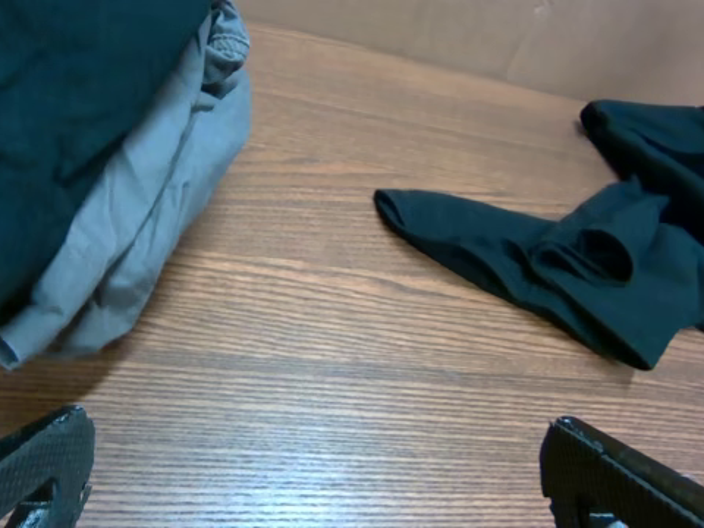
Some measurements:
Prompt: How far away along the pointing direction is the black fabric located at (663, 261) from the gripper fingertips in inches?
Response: around 10.5 inches

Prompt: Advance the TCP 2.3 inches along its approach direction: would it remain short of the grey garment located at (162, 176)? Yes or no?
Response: yes

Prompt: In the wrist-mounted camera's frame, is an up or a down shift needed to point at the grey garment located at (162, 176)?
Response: up

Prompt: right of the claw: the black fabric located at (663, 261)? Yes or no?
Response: yes

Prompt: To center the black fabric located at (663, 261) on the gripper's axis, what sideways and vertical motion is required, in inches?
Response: right 10.6 inches, down 3.5 inches

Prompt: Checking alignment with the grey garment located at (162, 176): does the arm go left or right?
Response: left

